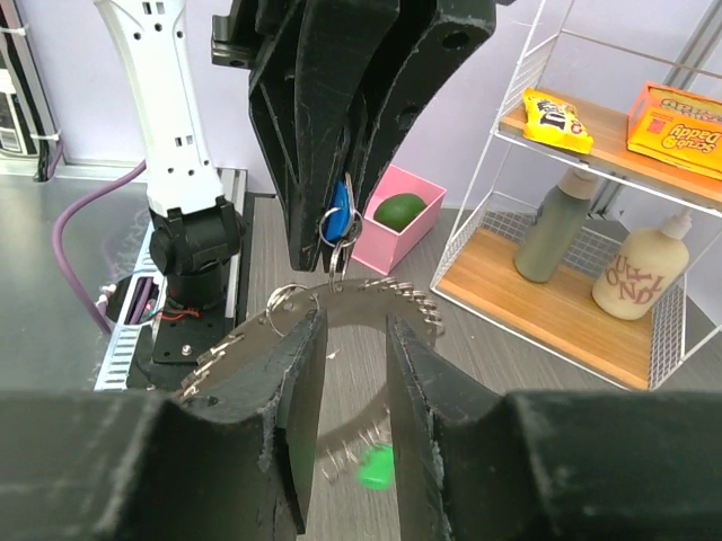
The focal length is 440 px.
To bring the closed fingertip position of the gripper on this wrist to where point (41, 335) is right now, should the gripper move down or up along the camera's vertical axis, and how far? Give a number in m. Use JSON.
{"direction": "down", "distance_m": 0.052}

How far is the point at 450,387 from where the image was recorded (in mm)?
84

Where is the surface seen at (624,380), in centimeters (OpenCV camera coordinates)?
(32.6, 13.8, 54.5)

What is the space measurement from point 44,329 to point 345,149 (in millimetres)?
475

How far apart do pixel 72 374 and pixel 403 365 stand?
46.5 cm

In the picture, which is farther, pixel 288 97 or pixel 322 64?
pixel 288 97

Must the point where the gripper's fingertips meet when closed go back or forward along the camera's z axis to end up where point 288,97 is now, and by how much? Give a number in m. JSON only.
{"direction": "forward", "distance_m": 0.024}

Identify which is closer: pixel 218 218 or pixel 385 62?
pixel 385 62

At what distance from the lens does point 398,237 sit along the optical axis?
590mm

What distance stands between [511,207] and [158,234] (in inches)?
23.95

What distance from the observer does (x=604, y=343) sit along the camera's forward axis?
0.587m

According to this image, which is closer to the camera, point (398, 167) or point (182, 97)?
point (182, 97)

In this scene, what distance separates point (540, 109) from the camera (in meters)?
0.462

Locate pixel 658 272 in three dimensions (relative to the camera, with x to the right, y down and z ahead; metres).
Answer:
(0.383, 0.003, 0.566)

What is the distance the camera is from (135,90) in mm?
374

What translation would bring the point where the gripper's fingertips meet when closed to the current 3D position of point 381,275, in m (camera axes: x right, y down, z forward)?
(0.030, -0.010, 0.484)

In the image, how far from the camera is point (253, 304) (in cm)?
55.5

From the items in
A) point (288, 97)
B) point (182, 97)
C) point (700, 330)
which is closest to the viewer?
point (288, 97)

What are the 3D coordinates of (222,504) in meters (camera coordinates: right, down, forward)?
(-0.016, 0.027, 0.050)

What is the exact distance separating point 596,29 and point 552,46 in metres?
0.175

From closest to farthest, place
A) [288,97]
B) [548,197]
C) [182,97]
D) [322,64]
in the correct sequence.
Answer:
1. [322,64]
2. [288,97]
3. [182,97]
4. [548,197]

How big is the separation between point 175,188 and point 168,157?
0.029 metres

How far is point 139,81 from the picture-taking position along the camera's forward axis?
36.1cm

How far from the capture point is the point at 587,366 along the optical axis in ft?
1.840

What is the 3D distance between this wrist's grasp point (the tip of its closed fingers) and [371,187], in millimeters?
56

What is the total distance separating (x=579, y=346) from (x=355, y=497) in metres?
0.356

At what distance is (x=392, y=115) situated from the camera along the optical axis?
153 millimetres
